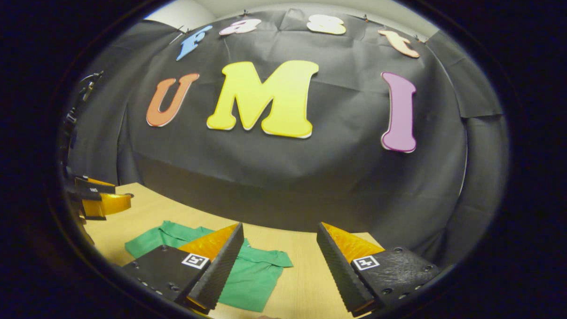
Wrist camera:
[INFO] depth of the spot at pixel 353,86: 392 millimetres
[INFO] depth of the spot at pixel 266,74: 445 millimetres
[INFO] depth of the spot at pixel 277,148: 422 millimetres
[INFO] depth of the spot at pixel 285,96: 427 millimetres
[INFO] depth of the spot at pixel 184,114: 475 millimetres
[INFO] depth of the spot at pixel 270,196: 437 millimetres
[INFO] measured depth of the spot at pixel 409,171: 364 millimetres
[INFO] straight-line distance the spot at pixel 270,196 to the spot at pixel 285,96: 349 millimetres
